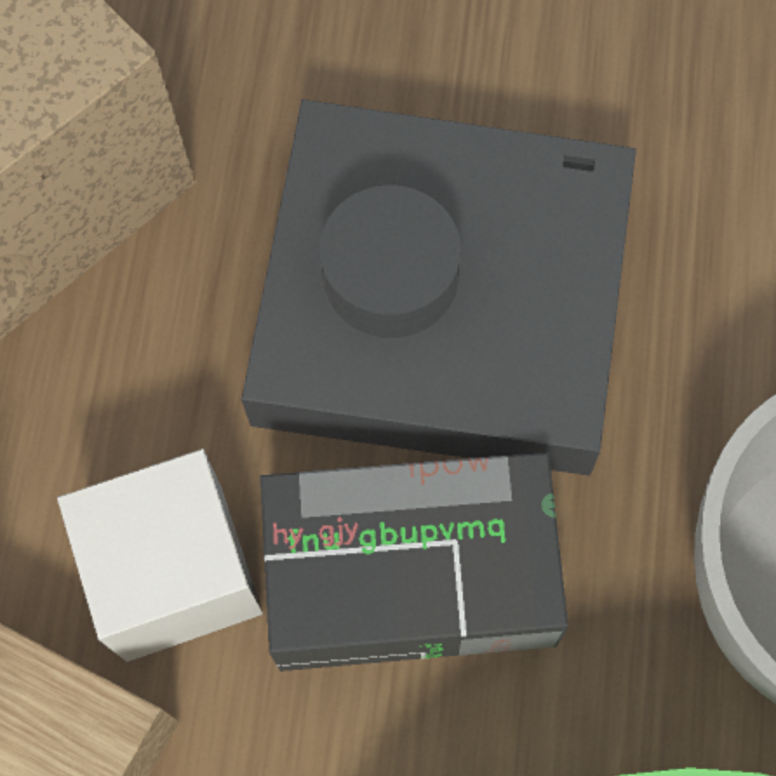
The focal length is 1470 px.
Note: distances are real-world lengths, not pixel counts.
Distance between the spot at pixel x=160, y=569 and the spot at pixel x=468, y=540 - 8 centimeters
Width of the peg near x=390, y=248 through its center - 4 centimeters
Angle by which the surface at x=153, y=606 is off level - 1°
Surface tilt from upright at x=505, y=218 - 90°
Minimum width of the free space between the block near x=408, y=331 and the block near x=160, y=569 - 2 centimeters
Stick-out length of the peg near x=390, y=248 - 2 centimeters
